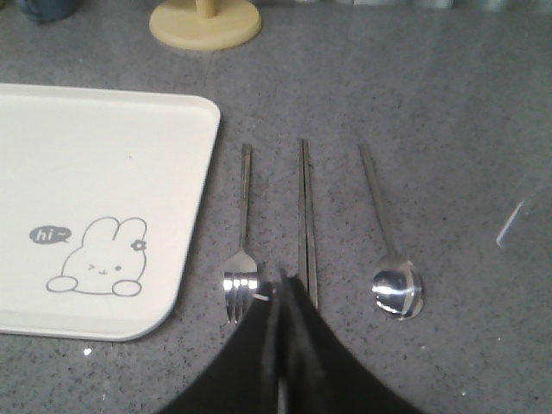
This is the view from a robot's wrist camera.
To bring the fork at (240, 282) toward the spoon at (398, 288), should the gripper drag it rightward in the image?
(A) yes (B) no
A
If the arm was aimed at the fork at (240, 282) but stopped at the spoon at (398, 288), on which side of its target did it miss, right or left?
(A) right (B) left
A
